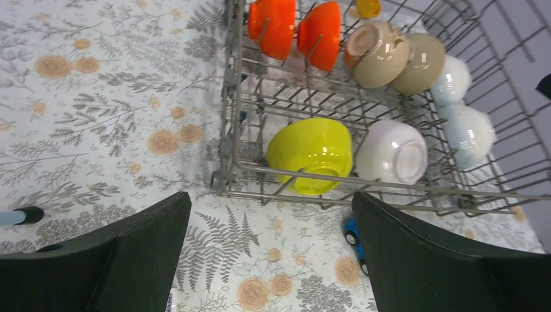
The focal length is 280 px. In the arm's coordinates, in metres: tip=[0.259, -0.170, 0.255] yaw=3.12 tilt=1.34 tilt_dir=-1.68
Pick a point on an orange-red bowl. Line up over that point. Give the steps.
Orange-red bowl: pixel (320, 24)
Going straight down, the gripper lands at: (206, 252)
Error right in the picture ≈ 0.119 m
Error up in the picture ≈ 0.332 m
Picture right, in the arm's axes = (cos(yaw), sin(yaw)) = (cos(3.12), sin(3.12)) = (-1.000, 0.022)
Picture up, in the arm's axes = (-sin(yaw), cos(yaw)) = (-0.022, -1.000)
Move = error right × picture right + error up × picture up = 0.119 × (-1.000, 0.022) + 0.332 × (-0.022, -1.000) = (-0.126, -0.329) m
Goal = tip + move = (0.259, -0.170) + (-0.126, -0.329) = (0.133, -0.499) m
Length of the move = √((-0.126)² + (-0.329)²) = 0.352 m
Lined up before the move (within 0.02 m)? 0.352 ≥ 0.02, so no
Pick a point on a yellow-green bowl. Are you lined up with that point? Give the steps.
Yellow-green bowl: pixel (310, 146)
Going straight down, the gripper lands at: (206, 252)
Error right in the picture ≈ 0.084 m
Error up in the picture ≈ 0.102 m
Picture right, in the arm's axes = (cos(yaw), sin(yaw)) = (cos(3.12), sin(3.12)) = (-1.000, 0.022)
Picture up, in the arm's axes = (-sin(yaw), cos(yaw)) = (-0.022, -1.000)
Move = error right × picture right + error up × picture up = 0.084 × (-1.000, 0.022) + 0.102 × (-0.022, -1.000) = (-0.086, -0.100) m
Goal = tip + move = (0.259, -0.170) + (-0.086, -0.100) = (0.173, -0.270) m
Length of the move = √((-0.086)² + (-0.100)²) = 0.132 m
Lined up (within 0.02 m)? 0.132 ≥ 0.02, so no
